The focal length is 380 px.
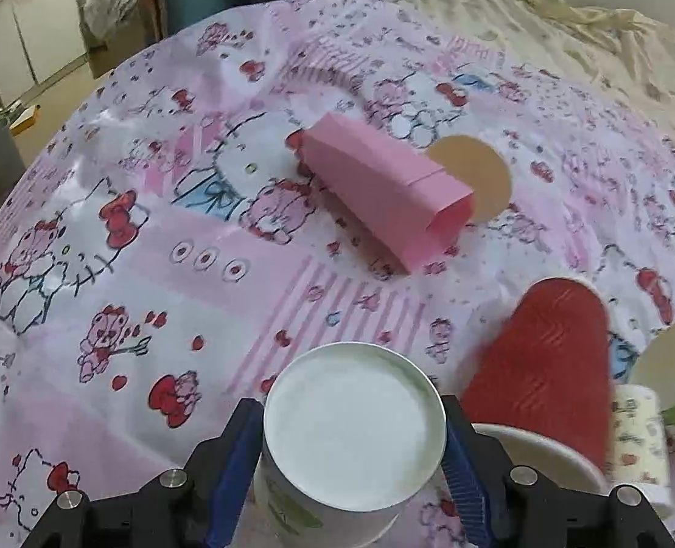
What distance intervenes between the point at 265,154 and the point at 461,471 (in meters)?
0.265

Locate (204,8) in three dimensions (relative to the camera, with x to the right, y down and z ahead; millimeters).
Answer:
(-173, -350, 374)

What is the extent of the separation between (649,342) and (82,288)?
408 millimetres

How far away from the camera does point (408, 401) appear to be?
10.4 centimetres

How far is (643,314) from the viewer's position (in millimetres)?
226

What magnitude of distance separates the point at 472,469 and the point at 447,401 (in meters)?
0.032

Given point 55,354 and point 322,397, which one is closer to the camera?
point 322,397

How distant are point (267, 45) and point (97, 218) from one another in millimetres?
277

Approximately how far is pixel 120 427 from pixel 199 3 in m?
0.476

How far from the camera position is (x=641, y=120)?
19.85 inches

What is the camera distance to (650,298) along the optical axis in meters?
0.234

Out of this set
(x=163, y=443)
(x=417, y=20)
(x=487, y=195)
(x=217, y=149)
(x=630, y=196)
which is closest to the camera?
(x=163, y=443)

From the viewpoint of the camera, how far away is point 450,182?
0.213 metres

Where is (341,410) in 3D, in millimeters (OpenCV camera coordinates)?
(1, 38, 100)

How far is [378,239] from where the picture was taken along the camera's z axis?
0.833 feet

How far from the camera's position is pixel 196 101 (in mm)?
329

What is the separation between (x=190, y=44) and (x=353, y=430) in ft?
1.366

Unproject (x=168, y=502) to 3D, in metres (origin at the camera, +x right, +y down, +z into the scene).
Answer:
(-0.039, 0.050, 0.066)

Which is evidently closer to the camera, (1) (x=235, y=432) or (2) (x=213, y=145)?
(1) (x=235, y=432)

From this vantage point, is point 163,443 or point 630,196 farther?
point 630,196

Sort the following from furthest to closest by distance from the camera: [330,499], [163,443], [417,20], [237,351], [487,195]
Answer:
[417,20] > [487,195] > [237,351] > [163,443] > [330,499]

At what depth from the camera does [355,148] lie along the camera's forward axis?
0.760 feet

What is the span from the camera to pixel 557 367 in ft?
0.440
